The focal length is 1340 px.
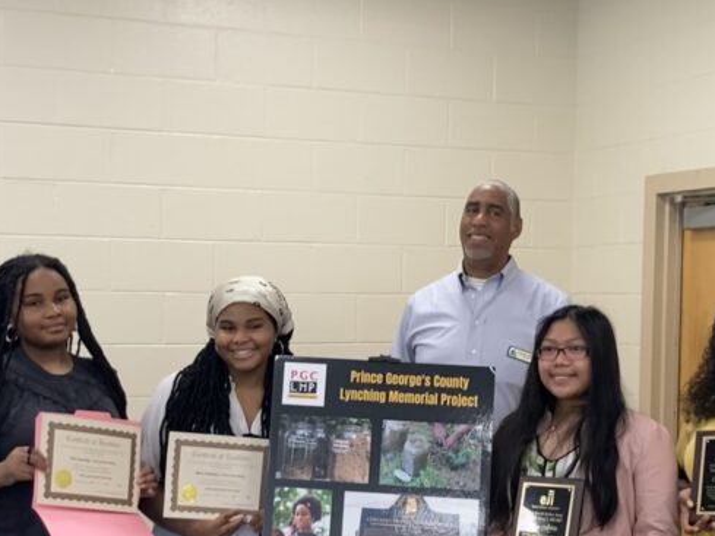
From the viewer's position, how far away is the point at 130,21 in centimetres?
502

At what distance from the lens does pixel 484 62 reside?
219 inches

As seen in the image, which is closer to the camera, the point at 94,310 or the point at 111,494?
the point at 111,494

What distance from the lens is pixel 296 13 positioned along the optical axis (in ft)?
17.3

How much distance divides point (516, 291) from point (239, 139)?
164cm

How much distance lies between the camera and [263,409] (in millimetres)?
3150

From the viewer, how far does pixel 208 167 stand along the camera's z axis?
5124mm

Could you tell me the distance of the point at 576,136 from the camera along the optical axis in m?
5.71

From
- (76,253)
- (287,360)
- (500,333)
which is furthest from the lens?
(76,253)

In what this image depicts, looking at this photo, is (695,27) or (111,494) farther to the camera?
(695,27)

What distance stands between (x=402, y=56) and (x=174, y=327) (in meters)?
1.43

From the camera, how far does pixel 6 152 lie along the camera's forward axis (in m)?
4.83

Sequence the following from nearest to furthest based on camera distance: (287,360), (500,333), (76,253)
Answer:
(287,360) < (500,333) < (76,253)

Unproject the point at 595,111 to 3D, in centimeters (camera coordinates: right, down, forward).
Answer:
(98, -64, 560)

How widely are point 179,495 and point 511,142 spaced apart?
3001 millimetres

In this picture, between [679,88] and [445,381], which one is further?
[679,88]

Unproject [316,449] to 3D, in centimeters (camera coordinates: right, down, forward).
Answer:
(-9, 40, 290)

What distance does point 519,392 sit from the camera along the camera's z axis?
3780 mm

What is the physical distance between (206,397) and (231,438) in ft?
0.55

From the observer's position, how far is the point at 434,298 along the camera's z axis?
4080 mm

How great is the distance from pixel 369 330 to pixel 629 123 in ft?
4.34

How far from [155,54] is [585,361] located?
268 centimetres

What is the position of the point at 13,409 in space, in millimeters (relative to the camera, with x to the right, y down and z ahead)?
(-771, 318, 2984)
